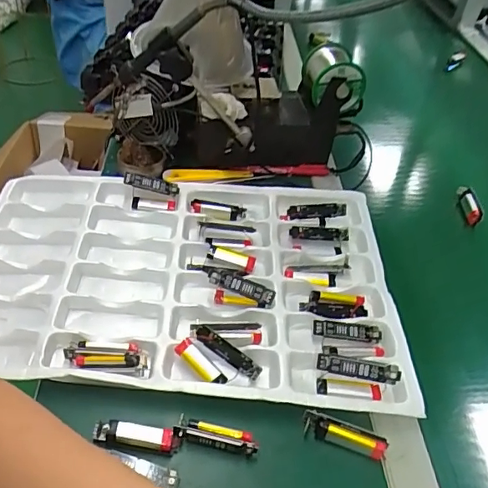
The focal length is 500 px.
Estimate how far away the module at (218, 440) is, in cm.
41.1
